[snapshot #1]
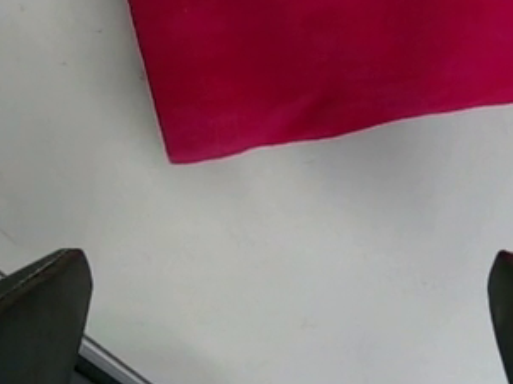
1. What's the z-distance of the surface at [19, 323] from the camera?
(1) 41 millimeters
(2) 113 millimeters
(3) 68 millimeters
(2) 113 millimeters
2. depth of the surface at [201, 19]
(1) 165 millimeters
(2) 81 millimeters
(1) 165 millimeters
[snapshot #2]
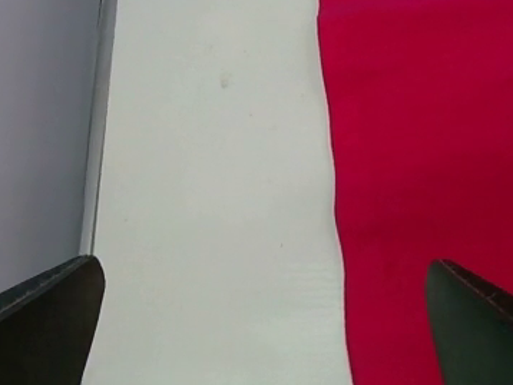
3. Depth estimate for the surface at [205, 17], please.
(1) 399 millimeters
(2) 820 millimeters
(1) 399 millimeters
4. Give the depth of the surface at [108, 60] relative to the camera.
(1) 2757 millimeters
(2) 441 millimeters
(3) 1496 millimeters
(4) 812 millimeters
(2) 441 millimeters
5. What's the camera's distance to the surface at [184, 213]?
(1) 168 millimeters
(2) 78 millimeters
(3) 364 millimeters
(3) 364 millimeters
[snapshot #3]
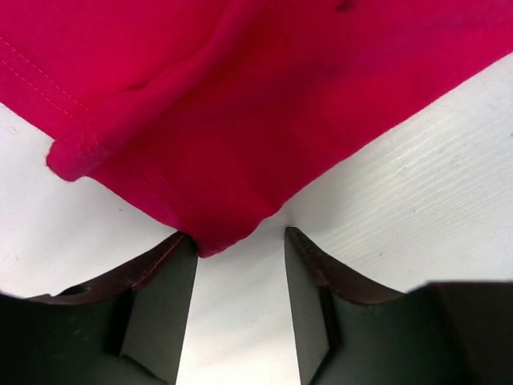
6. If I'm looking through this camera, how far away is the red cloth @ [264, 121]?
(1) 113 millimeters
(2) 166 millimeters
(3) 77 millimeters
(1) 113 millimeters
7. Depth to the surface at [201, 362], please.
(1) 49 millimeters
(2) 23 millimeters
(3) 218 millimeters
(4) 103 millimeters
(3) 218 millimeters
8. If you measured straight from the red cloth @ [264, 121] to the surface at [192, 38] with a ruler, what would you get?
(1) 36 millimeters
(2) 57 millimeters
(1) 36 millimeters
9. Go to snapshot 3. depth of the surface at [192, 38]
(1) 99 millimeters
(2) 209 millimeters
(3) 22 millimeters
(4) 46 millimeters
(1) 99 millimeters
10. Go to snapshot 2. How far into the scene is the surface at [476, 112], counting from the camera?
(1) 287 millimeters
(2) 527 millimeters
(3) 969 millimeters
(1) 287 millimeters
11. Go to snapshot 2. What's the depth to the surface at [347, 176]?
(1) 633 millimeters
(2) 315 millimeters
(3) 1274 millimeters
(2) 315 millimeters
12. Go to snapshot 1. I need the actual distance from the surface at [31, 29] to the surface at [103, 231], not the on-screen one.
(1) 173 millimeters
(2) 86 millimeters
(2) 86 millimeters
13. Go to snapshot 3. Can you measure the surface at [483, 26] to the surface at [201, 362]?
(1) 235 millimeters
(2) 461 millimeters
(1) 235 millimeters
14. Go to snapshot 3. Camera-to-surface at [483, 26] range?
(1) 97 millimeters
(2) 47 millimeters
(1) 97 millimeters
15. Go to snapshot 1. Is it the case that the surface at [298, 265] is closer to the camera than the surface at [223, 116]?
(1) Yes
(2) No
(2) No
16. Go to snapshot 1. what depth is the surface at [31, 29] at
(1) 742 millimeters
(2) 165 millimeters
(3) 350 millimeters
(2) 165 millimeters
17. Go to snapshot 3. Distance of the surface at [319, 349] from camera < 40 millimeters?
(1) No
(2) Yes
(1) No
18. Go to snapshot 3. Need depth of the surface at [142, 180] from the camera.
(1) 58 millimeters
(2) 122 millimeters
(2) 122 millimeters
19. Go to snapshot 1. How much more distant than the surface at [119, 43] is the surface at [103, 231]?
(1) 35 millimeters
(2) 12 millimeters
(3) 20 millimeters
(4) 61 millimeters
(4) 61 millimeters
